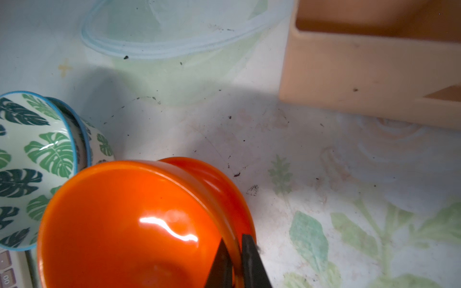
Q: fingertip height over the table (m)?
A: 0.070
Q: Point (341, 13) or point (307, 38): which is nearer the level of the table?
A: point (341, 13)
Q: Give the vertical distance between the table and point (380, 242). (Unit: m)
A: 0.000
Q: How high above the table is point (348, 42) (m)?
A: 0.092
